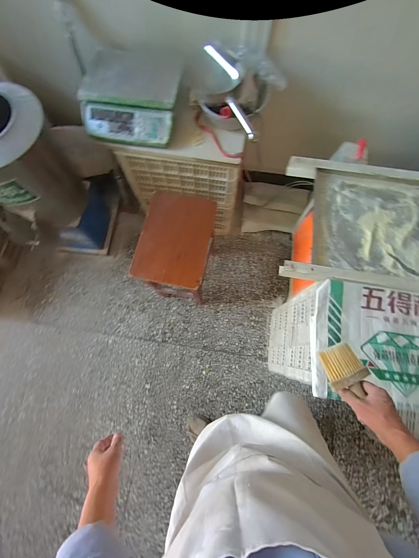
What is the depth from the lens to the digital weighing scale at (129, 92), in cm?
88.6
